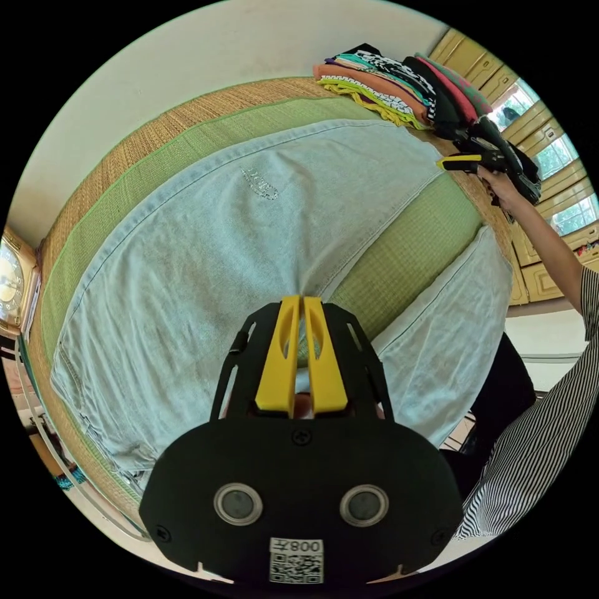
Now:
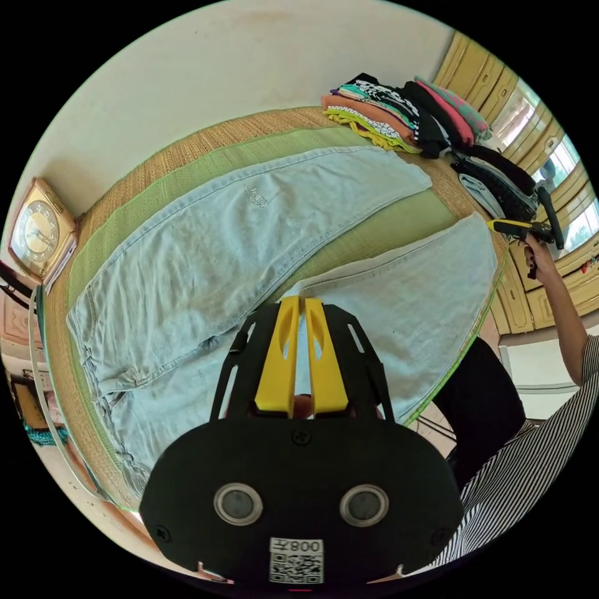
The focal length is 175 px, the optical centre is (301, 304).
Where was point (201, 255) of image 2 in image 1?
[193, 284]
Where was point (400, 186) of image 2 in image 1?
[423, 169]
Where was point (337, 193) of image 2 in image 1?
[364, 177]
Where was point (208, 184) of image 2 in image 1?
[184, 172]
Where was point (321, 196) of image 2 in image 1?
[346, 181]
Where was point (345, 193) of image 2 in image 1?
[374, 178]
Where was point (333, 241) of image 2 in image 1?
[373, 244]
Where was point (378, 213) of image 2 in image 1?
[411, 203]
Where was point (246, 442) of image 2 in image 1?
on the gripper
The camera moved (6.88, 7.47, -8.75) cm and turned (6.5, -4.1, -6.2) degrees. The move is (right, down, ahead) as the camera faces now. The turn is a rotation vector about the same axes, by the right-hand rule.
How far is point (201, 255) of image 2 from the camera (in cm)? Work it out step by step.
Match in image 1: (193, 284)
Lens distortion: too large to triangulate
Depth ≈ 28.6 cm
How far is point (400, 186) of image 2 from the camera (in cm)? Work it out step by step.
Match in image 1: (423, 169)
Lens distortion: too large to triangulate
Depth ≈ 38.4 cm
